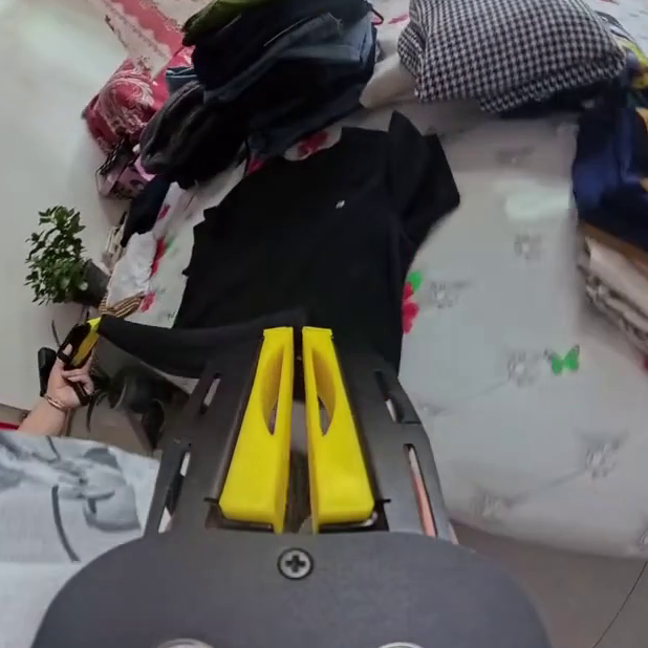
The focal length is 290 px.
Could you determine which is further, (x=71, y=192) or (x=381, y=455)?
(x=71, y=192)

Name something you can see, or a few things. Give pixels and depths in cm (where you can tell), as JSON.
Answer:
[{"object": "white bed", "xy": [514, 389], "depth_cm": 23.2}, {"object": "black short-sleeve shirt", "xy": [326, 233], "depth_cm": 41.2}, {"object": "folded checked garment", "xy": [503, 38]}]

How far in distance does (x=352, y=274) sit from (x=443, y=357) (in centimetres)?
14.8

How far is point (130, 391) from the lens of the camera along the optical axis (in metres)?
1.24

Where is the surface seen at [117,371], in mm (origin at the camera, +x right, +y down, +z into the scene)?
(-1069, 244, 1279)

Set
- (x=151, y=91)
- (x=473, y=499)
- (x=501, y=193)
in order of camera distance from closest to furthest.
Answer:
(x=473, y=499)
(x=501, y=193)
(x=151, y=91)

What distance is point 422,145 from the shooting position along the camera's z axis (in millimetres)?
343

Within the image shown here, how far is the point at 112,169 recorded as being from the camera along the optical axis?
1.10 metres

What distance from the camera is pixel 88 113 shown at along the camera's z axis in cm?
102.9

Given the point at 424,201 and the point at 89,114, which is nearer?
the point at 424,201

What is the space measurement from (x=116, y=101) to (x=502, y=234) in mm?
1600

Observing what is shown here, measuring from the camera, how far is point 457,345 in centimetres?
27.5

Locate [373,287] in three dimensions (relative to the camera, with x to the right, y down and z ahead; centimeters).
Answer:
(5.8, -4.2, 33.9)

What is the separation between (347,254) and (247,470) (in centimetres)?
33.8

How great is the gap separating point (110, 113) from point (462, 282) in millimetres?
1676

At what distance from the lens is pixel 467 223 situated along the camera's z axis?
1.021 ft

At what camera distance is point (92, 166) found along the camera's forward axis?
1.16 m

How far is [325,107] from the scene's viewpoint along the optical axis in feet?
1.65
